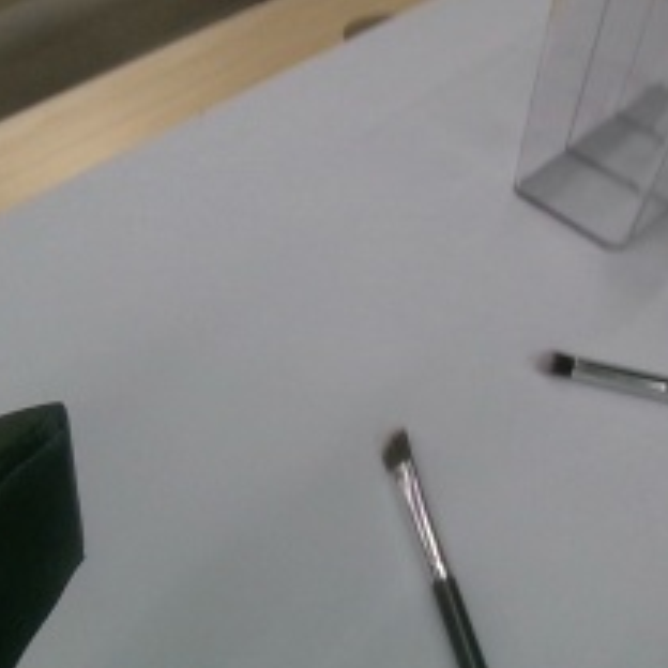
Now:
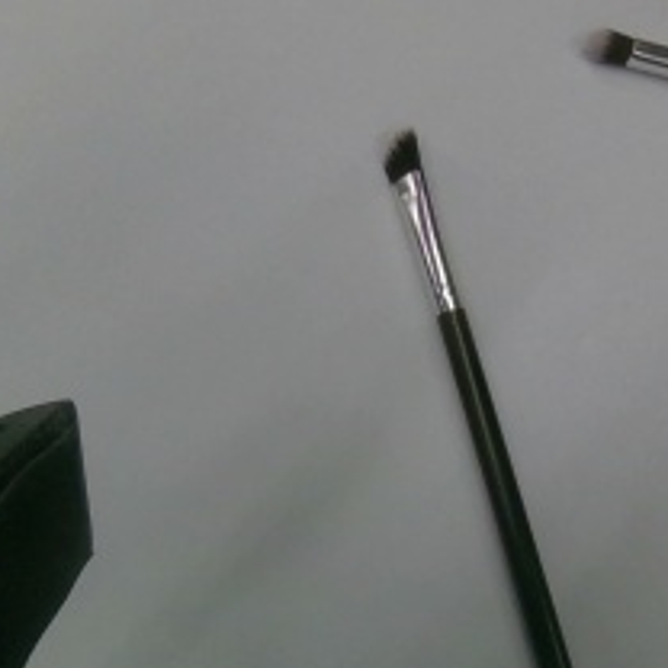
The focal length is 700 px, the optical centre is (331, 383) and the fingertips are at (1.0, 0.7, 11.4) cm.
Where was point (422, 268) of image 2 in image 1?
[416, 542]
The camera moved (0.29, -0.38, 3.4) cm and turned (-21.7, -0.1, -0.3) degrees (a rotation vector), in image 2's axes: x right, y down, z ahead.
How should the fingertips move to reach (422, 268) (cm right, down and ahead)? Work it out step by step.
Match in image 1: (416, 542)
Lens distortion: small
With the camera's turn undone = (416, 542) rotated by (21.7, 0.1, 0.3) degrees = (416, 274)
Parallax in x = 416 - 422 = -6 px, too small to triangulate
Depth by eye ~ 18.4 cm
Right of the camera = (x - centre x) * depth / focal length = (422 - 331) * 18.4 / 700 = 2.4 cm
Down from the camera = (y - centre y) * depth / focal length = (268 - 383) * 18.4 / 700 = -3.0 cm
From the fingertips = (right, down, depth) - fingertips = (2.4, -3.0, 18.4) - (1.0, 0.7, 11.4) = (1.4, -3.7, 7.0) cm
Would closing now pinch that exact spot? no
